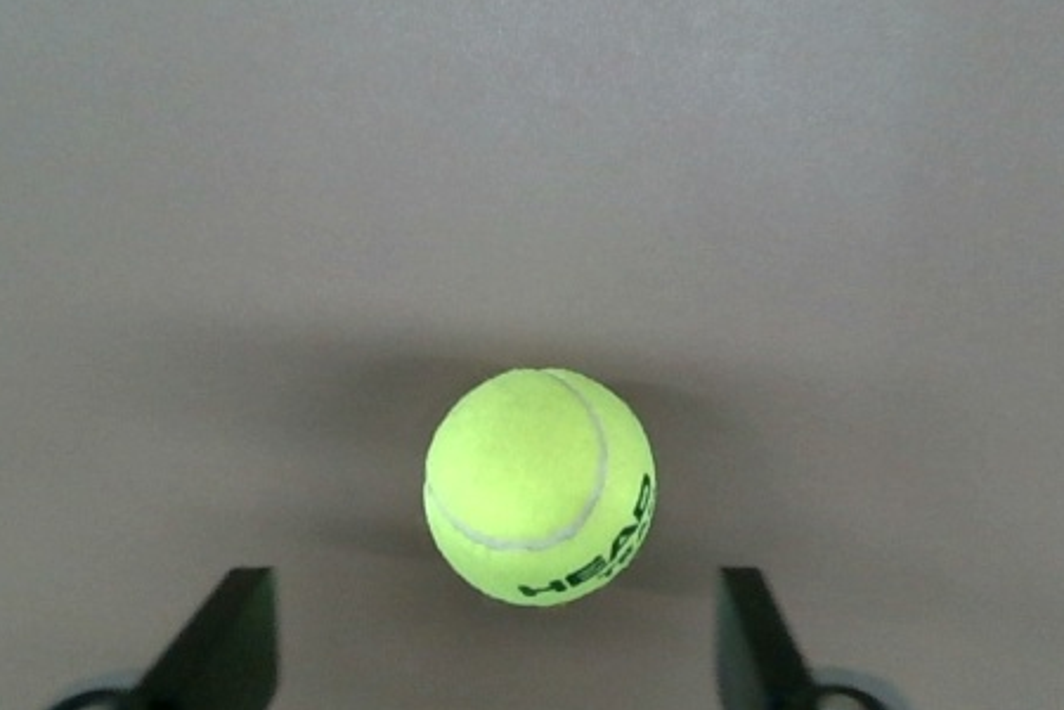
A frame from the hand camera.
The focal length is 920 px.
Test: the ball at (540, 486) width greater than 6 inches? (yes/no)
No.
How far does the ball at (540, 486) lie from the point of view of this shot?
0.24 metres.
